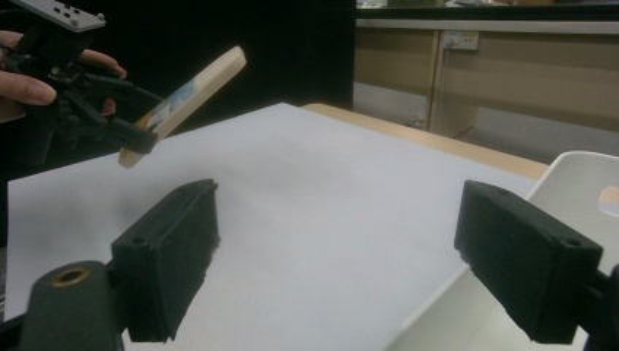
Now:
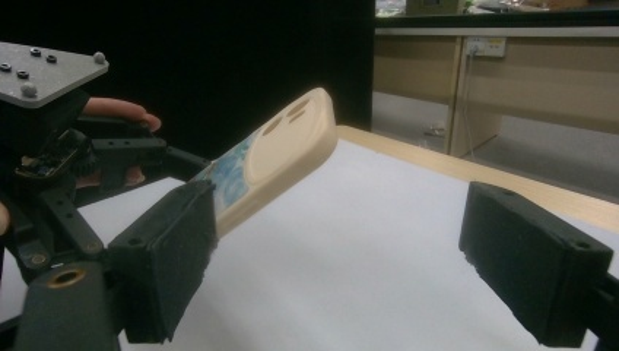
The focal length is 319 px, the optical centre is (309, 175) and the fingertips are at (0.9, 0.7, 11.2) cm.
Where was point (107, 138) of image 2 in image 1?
[94, 74]
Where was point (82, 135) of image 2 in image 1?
[81, 67]
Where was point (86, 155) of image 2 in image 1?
[83, 80]
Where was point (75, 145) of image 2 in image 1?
[78, 71]
